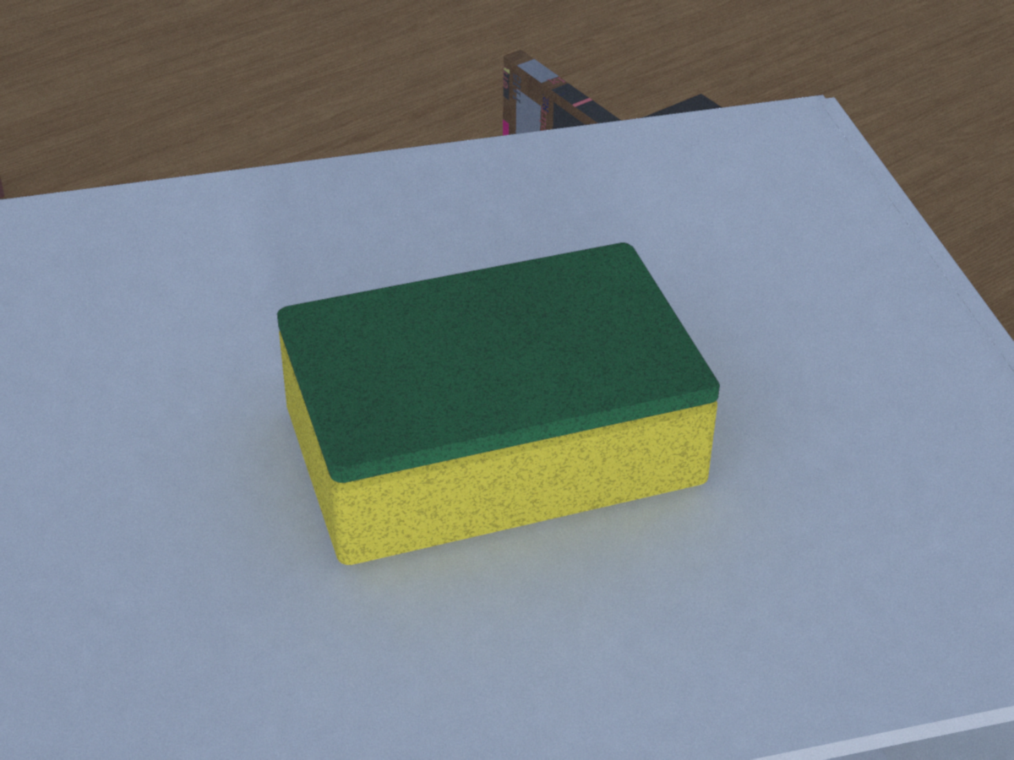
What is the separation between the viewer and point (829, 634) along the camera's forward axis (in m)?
0.453

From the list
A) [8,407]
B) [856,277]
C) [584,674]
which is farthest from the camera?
[856,277]

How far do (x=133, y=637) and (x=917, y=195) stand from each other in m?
3.080

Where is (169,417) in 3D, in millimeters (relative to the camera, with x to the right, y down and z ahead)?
(-105, 12, 516)

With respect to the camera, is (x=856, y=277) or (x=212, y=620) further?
(x=856, y=277)

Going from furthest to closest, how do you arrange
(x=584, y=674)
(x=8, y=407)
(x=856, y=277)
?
(x=856, y=277)
(x=8, y=407)
(x=584, y=674)

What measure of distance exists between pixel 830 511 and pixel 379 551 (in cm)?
13.3

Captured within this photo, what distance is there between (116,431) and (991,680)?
266mm

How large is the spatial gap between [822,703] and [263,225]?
0.886 ft

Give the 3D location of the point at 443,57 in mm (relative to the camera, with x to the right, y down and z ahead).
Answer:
(-144, -729, 3741)

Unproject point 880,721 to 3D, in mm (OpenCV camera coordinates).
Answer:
(97, 89, 431)

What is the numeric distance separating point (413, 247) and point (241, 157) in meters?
2.925

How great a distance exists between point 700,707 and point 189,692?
0.134m

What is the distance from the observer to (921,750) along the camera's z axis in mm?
656

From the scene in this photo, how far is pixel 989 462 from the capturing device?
50.4cm

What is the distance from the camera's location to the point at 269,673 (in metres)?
0.441

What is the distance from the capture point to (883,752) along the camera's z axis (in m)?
0.695

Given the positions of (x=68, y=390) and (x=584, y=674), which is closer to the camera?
(x=584, y=674)

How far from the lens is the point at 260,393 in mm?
525

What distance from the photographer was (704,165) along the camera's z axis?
0.623m

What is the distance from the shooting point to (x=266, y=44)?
3.776 meters

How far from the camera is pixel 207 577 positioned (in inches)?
18.36
